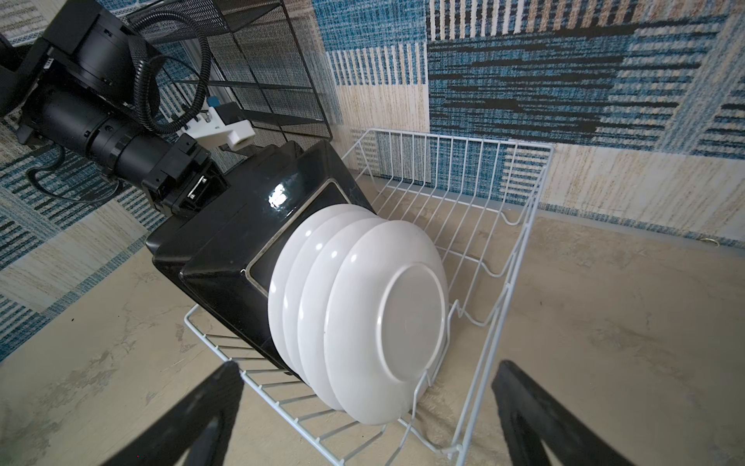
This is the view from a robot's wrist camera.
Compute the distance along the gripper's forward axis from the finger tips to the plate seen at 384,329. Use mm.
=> 115 mm
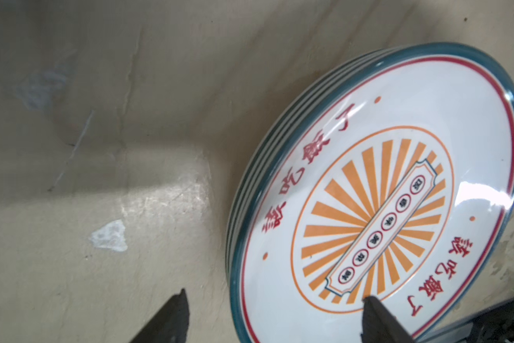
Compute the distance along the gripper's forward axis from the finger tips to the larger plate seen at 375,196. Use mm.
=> 70 mm
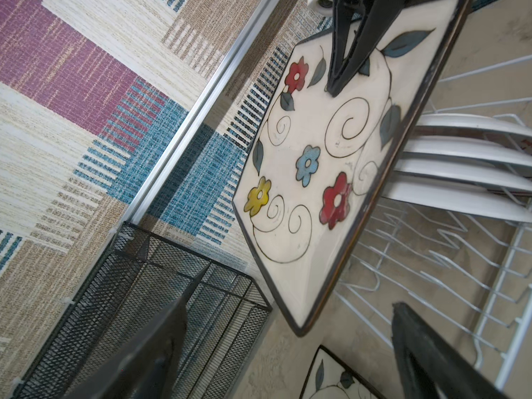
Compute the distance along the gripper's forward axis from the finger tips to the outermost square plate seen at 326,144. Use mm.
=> 126 mm
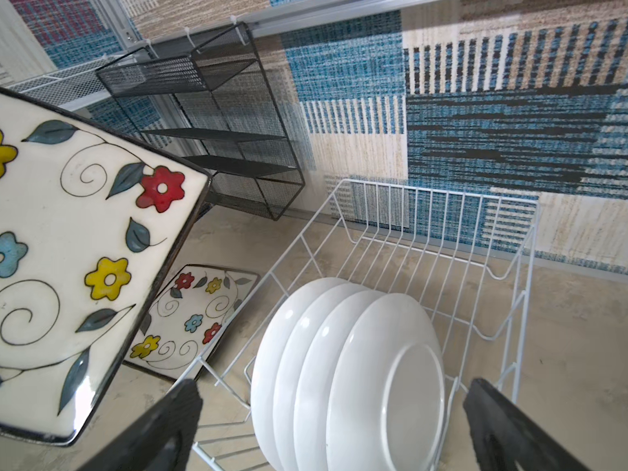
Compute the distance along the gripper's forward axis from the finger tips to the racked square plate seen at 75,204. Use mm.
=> 156 mm
